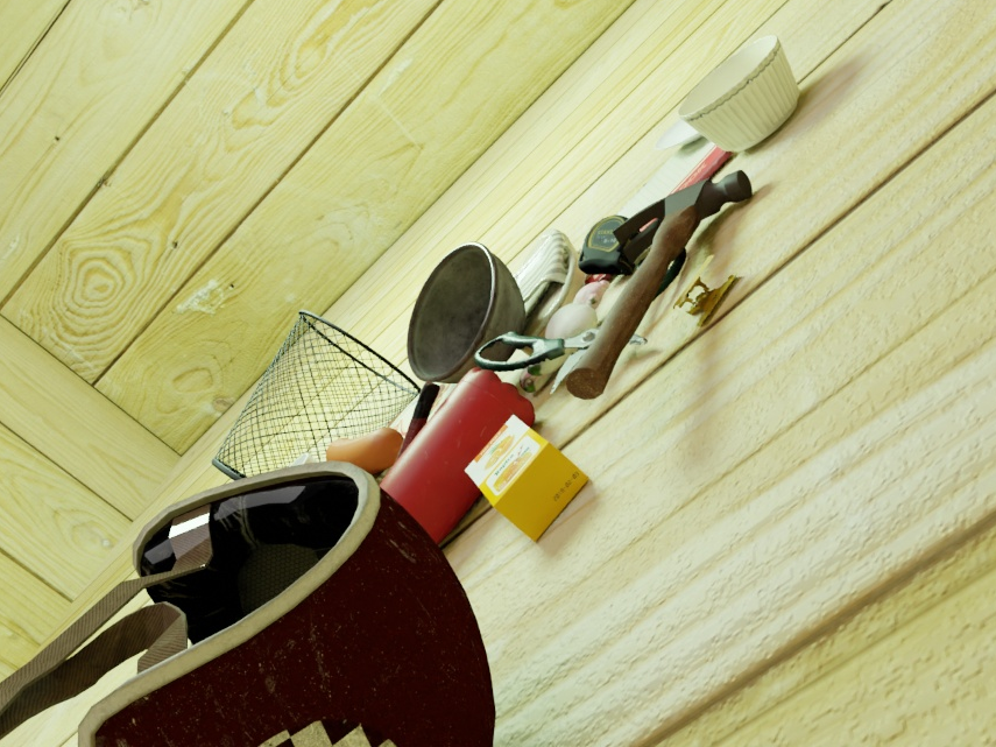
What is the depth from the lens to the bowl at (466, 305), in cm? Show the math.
Edge pixels: (407, 361), (513, 276)
Physical size across the line of sight ≈ 13.4 cm
Apparent size = √((513 − 407)² + (361 − 276)²) = 136 px
Focal length ≈ 1070 px
Depth = focal length × physical size / apparent size = 1070 × 13.4 / 136 = 105.4 cm
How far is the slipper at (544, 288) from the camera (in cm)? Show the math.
Edge pixels: (577, 260), (522, 332)
Physical size across the line of sight ≈ 9.8 cm
Apparent size = √((577 − 522)² + (332 − 260)²) = 91 px
Depth = focal length × physical size / apparent size = 1070 × 9.8 / 91 = 115.2 cm
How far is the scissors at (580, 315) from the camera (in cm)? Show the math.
Edge pixels: (479, 367), (681, 252)
Physical size across the line of sight ≈ 19.9 cm
Apparent size = √((681 − 479)² + (367 − 252)²) = 232 px
Depth = focal length × physical size / apparent size = 1070 × 19.9 / 232 = 91.8 cm
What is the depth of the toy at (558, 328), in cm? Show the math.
Edge pixels: (607, 278), (521, 388)
Physical size across the line of sight ≈ 12.7 cm
Apparent size = √((607 − 521)² + (388 − 278)²) = 140 px
Depth = focal length × physical size / apparent size = 1070 × 12.7 / 140 = 97.1 cm
